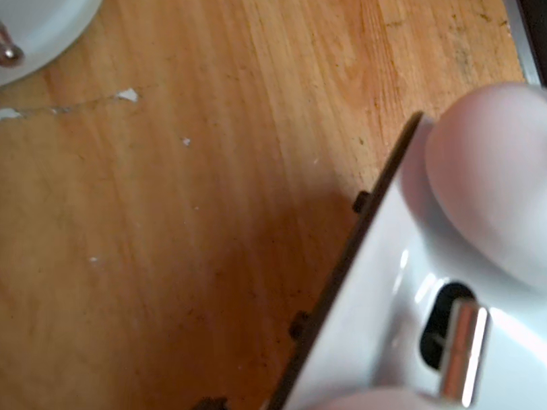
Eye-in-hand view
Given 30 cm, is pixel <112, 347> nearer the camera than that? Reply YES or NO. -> YES
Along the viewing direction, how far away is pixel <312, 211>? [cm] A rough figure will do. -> 16 cm
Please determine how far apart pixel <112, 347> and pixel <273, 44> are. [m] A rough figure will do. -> 0.10 m
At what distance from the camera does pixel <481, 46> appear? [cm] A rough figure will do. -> 17 cm
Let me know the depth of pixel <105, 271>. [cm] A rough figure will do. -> 15 cm
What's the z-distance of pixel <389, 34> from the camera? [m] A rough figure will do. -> 0.17 m
